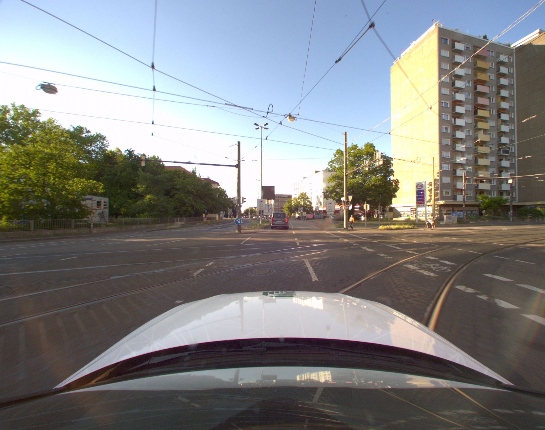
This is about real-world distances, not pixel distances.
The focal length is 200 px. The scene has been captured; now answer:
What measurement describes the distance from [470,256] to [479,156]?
6025 centimetres

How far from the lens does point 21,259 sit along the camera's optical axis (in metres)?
7.66

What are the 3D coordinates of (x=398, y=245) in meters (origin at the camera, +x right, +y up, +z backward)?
(6.37, -1.62, -10.63)

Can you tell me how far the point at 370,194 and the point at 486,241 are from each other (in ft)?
76.2

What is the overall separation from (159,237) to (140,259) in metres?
8.90

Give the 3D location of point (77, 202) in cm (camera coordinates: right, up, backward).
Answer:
(-1793, 99, -1843)

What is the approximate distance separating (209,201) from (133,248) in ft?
120

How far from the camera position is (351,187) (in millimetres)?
35222

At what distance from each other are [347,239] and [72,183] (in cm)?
2647

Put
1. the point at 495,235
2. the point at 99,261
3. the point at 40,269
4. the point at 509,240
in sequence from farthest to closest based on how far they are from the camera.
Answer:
the point at 495,235, the point at 509,240, the point at 99,261, the point at 40,269

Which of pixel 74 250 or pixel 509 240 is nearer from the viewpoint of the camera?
pixel 74 250

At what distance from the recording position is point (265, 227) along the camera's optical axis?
81.1 feet

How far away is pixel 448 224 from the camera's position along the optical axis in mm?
32220

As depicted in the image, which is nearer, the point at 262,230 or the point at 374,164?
the point at 374,164

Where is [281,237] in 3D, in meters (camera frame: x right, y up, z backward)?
(0.34, -1.68, -14.28)

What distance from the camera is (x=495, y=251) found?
861 centimetres

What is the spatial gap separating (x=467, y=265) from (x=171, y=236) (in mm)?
18418

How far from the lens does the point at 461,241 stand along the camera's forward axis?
1187cm

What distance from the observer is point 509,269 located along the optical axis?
5789 mm

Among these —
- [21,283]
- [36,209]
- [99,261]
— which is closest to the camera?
[21,283]

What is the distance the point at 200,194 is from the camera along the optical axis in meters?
43.9

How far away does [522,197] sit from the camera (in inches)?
1943
